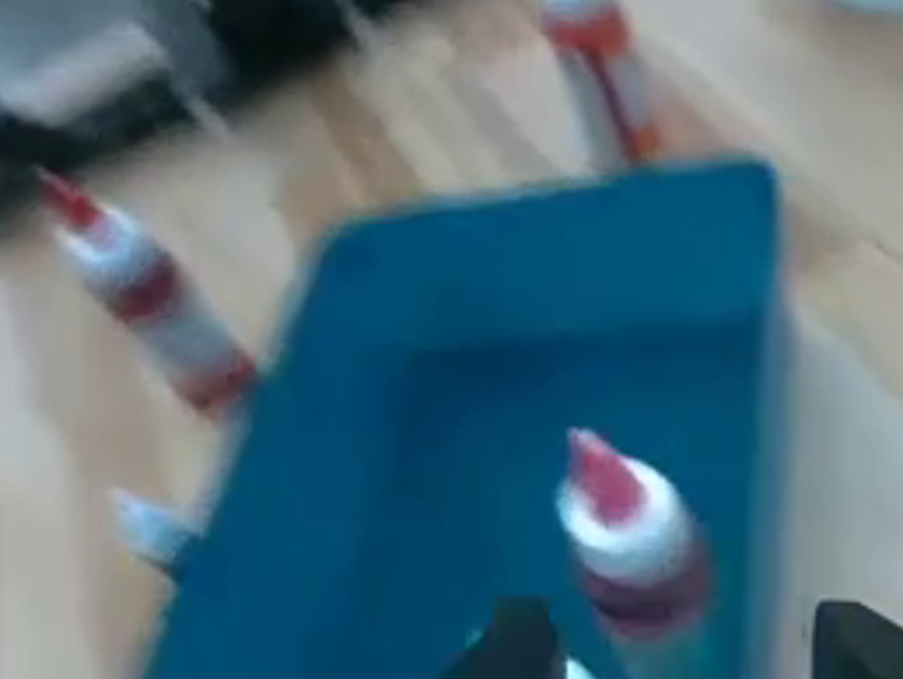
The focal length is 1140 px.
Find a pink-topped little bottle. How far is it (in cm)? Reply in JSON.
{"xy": [635, 540], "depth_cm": 27.5}
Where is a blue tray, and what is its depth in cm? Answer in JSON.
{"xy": [488, 334], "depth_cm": 48.6}
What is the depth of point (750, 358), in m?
0.436
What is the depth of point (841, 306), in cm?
43.8
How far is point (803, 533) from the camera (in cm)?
38.0
